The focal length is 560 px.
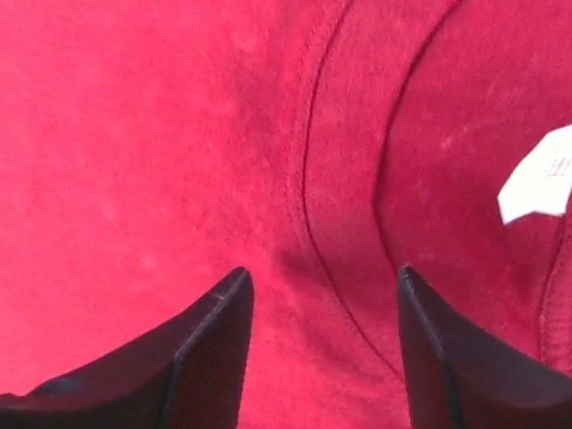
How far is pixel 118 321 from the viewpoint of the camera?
7.83 inches

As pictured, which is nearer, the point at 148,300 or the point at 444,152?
the point at 444,152

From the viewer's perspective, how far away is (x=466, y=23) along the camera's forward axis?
0.413 feet

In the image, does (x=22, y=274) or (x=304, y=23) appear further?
(x=22, y=274)

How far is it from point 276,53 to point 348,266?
0.207 feet

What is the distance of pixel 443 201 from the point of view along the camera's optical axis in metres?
0.146

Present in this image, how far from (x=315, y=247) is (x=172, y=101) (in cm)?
5.7

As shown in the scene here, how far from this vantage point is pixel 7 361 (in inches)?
8.81

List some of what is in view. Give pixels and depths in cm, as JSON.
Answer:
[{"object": "small white label", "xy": [552, 168], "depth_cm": 13.4}, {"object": "collar", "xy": [341, 118], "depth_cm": 14.4}]

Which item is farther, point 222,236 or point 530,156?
point 222,236

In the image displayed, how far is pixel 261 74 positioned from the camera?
144 millimetres

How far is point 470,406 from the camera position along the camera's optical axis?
0.205 ft

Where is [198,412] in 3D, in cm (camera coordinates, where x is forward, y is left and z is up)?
(9.8, 1.5, -3.4)

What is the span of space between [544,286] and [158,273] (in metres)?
0.118

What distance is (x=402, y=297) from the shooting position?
138mm

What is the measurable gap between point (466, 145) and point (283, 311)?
77mm

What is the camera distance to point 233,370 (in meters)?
0.124

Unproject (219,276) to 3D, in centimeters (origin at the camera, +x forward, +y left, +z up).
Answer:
(17.8, 2.0, -1.9)
